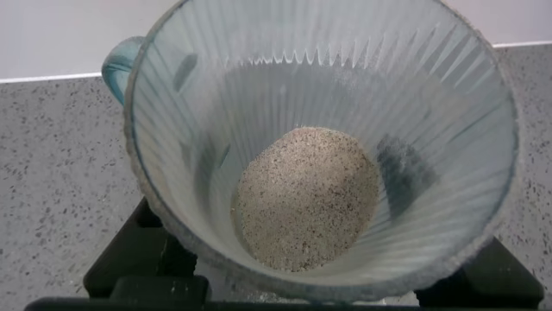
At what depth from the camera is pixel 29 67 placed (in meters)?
0.25

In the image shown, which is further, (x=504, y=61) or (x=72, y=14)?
(x=504, y=61)

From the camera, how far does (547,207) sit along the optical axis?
0.20m

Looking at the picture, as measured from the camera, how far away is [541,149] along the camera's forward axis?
0.23 m

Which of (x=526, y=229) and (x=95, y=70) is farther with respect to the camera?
(x=95, y=70)

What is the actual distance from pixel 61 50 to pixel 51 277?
0.18 m

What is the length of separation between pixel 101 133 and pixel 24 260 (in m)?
0.10

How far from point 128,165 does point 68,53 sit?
4.64 inches

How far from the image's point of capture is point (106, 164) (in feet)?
0.71

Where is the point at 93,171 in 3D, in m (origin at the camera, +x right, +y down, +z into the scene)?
(-0.136, 0.013, 0.213)

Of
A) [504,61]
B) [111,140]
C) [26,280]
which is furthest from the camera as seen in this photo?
[504,61]

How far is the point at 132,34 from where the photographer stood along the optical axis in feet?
0.76

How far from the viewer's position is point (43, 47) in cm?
23.2

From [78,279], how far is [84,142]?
0.11m

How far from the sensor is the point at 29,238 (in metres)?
0.19

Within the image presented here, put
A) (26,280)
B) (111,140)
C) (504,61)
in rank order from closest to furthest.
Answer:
1. (26,280)
2. (111,140)
3. (504,61)

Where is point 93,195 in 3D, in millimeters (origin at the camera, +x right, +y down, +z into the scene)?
(-130, 30, 203)

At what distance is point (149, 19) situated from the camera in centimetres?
22.1

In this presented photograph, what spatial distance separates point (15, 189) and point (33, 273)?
2.66 inches

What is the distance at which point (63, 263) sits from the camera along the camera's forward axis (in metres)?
0.18

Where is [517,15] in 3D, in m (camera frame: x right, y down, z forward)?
(0.231, -0.130, 0.258)
